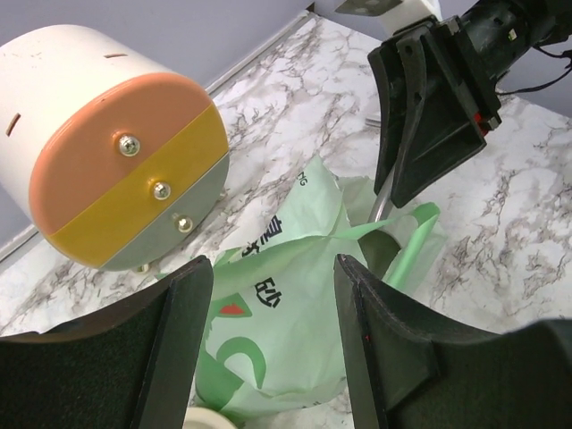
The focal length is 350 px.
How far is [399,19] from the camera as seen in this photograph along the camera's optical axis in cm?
26.2

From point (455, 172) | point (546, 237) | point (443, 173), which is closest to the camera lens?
point (443, 173)

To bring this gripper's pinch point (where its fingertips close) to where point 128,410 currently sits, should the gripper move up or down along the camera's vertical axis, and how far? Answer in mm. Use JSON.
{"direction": "down", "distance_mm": 21}

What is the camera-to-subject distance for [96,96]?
0.992 ft

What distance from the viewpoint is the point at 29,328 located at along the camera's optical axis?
0.47 metres

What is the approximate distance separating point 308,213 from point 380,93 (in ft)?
0.40

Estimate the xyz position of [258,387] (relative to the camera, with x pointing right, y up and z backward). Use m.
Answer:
(-0.024, -0.130, -0.270)

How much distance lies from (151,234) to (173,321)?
0.36m

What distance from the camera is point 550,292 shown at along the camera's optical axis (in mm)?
437

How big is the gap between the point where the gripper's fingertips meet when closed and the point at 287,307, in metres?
0.14

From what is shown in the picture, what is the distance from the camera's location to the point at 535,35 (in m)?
0.27

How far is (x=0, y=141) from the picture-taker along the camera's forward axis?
320mm

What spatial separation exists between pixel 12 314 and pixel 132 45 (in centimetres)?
42.5

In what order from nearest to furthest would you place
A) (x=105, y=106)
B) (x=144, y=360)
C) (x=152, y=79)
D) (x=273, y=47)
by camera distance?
1. (x=144, y=360)
2. (x=105, y=106)
3. (x=152, y=79)
4. (x=273, y=47)

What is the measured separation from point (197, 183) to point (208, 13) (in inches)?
13.55

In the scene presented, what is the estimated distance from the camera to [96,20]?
471mm

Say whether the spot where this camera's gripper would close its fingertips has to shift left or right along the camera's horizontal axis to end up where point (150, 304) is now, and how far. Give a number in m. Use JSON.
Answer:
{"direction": "left", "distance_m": 0.029}

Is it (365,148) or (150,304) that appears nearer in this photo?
(150,304)

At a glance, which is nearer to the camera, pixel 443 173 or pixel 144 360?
pixel 144 360

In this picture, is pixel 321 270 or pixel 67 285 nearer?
pixel 321 270

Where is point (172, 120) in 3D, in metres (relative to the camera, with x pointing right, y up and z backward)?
(-0.122, 0.104, -0.367)

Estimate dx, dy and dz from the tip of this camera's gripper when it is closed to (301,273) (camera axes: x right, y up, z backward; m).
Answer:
(0.017, -0.022, -0.117)

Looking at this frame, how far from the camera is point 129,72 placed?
1.065 feet

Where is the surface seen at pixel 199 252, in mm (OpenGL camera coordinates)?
(-129, -48, -504)

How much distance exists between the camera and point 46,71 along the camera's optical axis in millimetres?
328

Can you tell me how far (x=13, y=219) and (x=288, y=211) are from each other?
48.5 cm

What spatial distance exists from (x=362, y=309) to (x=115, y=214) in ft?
1.13
